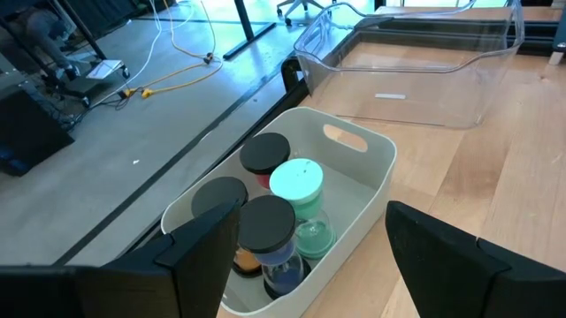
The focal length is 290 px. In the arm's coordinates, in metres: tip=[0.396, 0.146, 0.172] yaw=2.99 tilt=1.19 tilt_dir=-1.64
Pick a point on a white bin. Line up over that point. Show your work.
White bin: at (356, 169)
Going straight down, the gripper lands: below the image
Offset right in the image ≈ 0.043 m
Offset up in the image ≈ 0.167 m
Image right, in the arm's axes = (cos(yaw), sin(yaw)) = (cos(2.99), sin(2.99)) = (-0.989, 0.151)
Image up, in the arm's axes = (-sin(yaw), cos(yaw)) = (-0.151, -0.989)
Move = offset right × image right + offset up × image up = 0.043 × (-0.989, 0.151) + 0.167 × (-0.151, -0.989) = (-0.068, -0.159) m
Target = tip + move = (0.396, 0.146) + (-0.068, -0.159) = (0.328, -0.013) m
Distance to move = √((-0.068)² + (-0.159)²) = 0.173 m
Lined up before the move (within 0.02 m)? 0.173 ≥ 0.02, so no
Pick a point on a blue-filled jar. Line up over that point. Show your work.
Blue-filled jar: at (268, 213)
Going straight down, the gripper lands: below the image
Offset right in the image ≈ -0.038 m
Offset up in the image ≈ 0.062 m
Image right, in the arm's axes = (cos(yaw), sin(yaw)) = (cos(2.99), sin(2.99)) = (-0.989, 0.151)
Image up, in the arm's axes = (-sin(yaw), cos(yaw)) = (-0.151, -0.989)
Move = offset right × image right + offset up × image up = -0.038 × (-0.989, 0.151) + 0.062 × (-0.151, -0.989) = (0.028, -0.067) m
Target = tip + move = (0.396, 0.146) + (0.028, -0.067) = (0.424, 0.079) m
Distance to move = √(0.028² + (-0.067)²) = 0.073 m
Lined up before the move (within 0.02 m)? 0.073 ≥ 0.02, so no
